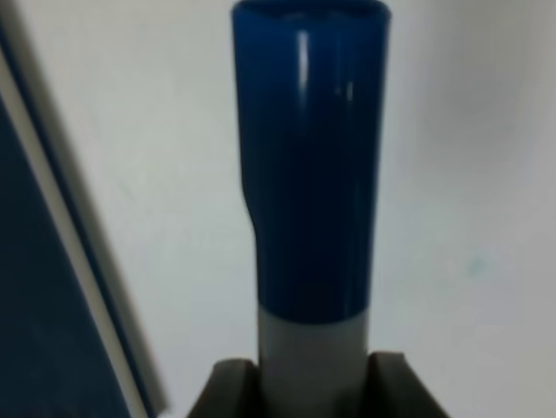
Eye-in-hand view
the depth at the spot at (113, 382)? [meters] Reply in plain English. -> In camera coordinates, the spot at (113, 382) has a depth of 0.293 m.
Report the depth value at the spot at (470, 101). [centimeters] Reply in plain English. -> From the viewpoint of this photo, the spot at (470, 101) is 25.3 cm away.
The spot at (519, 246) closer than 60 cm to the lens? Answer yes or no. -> Yes.
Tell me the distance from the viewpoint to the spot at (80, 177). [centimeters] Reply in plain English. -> The spot at (80, 177) lies at roughly 27.8 cm from the camera.
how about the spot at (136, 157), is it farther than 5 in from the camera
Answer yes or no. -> Yes.
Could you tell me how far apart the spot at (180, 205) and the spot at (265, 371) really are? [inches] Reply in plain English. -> The segment joining the spot at (180, 205) and the spot at (265, 371) has a length of 7.1 in.
